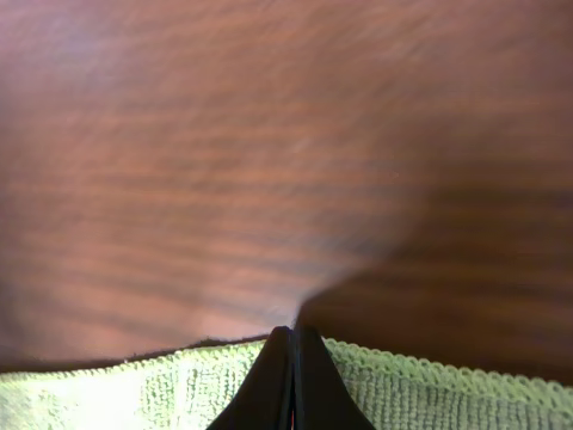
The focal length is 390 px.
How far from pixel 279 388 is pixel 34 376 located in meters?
0.117

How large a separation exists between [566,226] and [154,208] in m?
0.108

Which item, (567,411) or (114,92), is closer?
(567,411)

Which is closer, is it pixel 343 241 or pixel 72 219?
pixel 343 241

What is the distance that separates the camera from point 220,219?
0.112 meters

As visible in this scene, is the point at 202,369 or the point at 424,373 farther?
the point at 202,369

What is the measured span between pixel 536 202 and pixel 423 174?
0.080ft

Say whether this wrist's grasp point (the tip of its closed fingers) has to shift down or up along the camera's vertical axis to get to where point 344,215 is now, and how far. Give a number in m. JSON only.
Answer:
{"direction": "up", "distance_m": 0.034}

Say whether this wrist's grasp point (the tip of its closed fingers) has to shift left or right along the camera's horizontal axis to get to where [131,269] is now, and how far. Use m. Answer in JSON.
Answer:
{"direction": "left", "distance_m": 0.050}

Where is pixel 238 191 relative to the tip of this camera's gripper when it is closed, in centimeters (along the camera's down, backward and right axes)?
(-4.1, -1.5, -1.5)

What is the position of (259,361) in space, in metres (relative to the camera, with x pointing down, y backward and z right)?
(0.028, -0.074, -0.005)

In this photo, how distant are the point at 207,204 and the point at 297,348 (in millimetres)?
52

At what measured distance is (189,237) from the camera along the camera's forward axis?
0.115 meters

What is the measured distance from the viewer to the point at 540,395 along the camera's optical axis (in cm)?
7.9

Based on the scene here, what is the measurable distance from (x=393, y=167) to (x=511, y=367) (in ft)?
0.168

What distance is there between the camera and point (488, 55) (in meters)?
0.087

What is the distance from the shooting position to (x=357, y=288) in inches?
3.77

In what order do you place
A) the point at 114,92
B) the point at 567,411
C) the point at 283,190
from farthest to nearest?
the point at 114,92, the point at 283,190, the point at 567,411

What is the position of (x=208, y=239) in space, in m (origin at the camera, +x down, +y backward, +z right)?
(0.007, -0.113, -0.023)

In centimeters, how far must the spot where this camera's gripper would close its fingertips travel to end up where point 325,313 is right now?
1.3

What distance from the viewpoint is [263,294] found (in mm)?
105

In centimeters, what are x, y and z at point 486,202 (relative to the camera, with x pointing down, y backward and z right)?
(-0.3, -8.6, 4.5)

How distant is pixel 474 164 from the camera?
0.287ft

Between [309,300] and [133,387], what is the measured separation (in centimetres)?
6.5

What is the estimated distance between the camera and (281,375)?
6.8 centimetres

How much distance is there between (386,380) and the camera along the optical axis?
0.091 meters

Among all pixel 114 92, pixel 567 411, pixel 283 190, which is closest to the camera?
pixel 567 411
